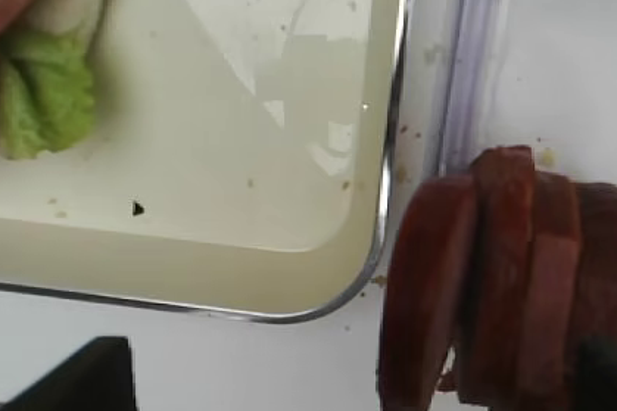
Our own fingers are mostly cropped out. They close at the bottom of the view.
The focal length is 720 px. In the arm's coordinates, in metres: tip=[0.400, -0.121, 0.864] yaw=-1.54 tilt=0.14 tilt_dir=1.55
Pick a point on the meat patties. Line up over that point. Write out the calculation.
Meat patties: at (516, 292)
Spot straight below the gripper: (367, 338)
Offset right in the picture ≈ 0.028 m
Offset up in the picture ≈ 0.002 m
Picture right, in the arm's axes = (cos(yaw), sin(yaw)) = (cos(-1.54), sin(-1.54)) = (0.031, -1.000)
Picture up, in the arm's axes = (-sin(yaw), cos(yaw)) = (1.000, 0.031)
Move = offset right · picture right + offset up · picture up = 0.028 · (0.031, -1.000) + 0.002 · (1.000, 0.031) = (0.003, -0.028) m
Goal = tip + move = (0.400, -0.121) + (0.003, -0.028) = (0.403, -0.149) m
Length of the move = √(0.003² + (-0.028)²) = 0.028 m
Lined up before the move (within 0.02 m)? 0.028 ≥ 0.02, so no
